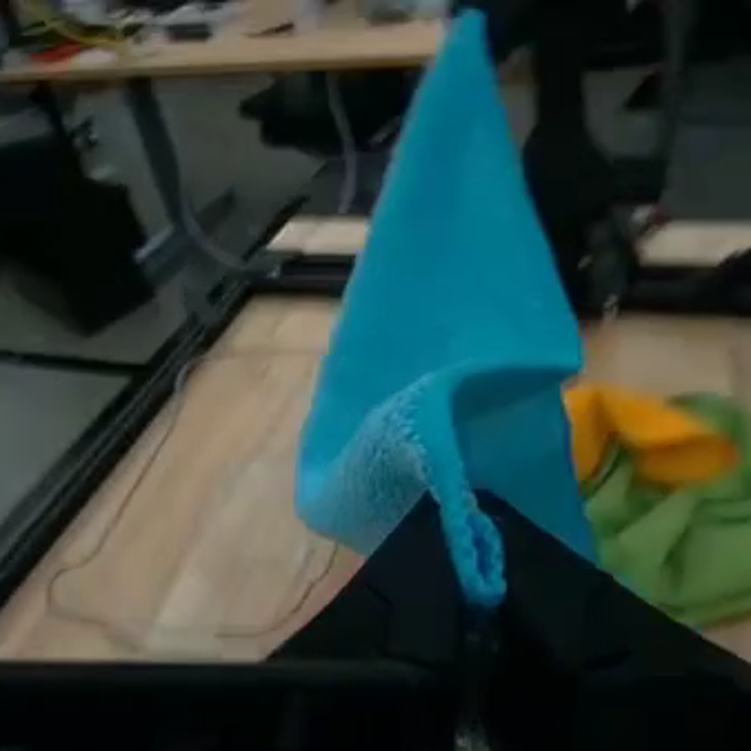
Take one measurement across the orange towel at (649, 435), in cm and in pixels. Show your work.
Actual size ≈ 6.0 cm
Edges: (646, 481), (652, 397)
Size in pixels = √((652 − 646)² + (481 − 397)²) = 84 px
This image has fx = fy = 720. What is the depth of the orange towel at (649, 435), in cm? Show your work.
Depth = focal length × actual size / size in pixels = 720 × 6.0 / 84 = 51.4 cm
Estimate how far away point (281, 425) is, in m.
0.67
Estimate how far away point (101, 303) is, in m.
2.60
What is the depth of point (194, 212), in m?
3.10
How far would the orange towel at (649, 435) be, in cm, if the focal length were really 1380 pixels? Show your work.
Depth = focal length × actual size / size in pixels = 1380 × 6.0 / 84 = 98.6 cm
